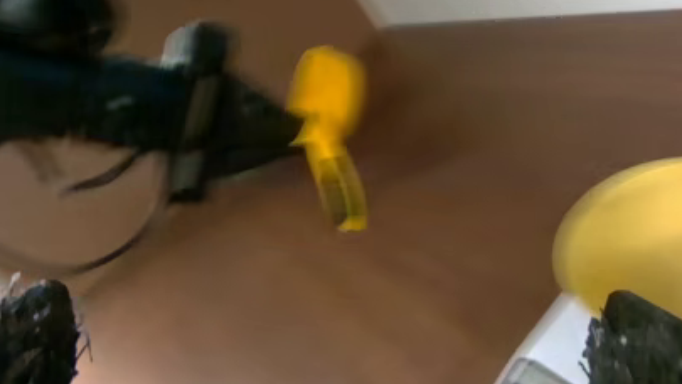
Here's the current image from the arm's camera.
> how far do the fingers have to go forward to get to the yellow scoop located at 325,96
24.3 centimeters.
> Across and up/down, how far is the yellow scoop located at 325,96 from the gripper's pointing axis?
Left 1.2 centimeters; down 6.1 centimeters.
